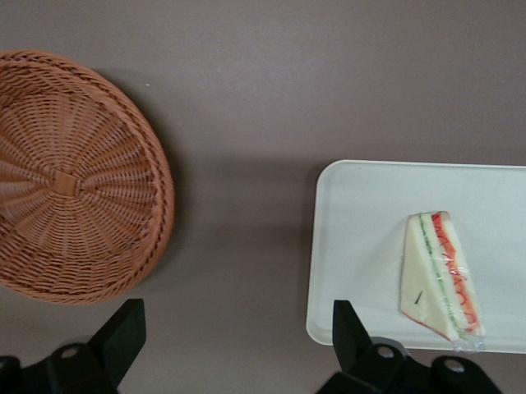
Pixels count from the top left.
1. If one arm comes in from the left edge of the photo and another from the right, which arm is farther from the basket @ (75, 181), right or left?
right
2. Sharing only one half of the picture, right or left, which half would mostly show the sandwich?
right
